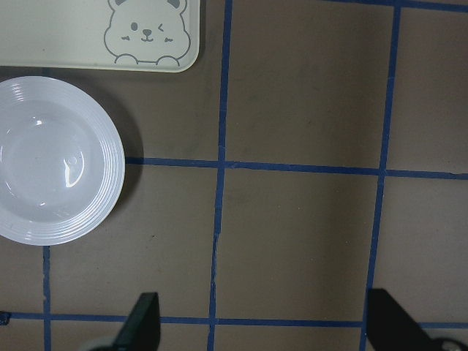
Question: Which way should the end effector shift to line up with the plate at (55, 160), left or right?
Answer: left

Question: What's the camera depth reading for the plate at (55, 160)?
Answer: 47.1 centimeters

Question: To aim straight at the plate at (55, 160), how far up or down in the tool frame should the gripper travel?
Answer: up by 5.0 centimeters

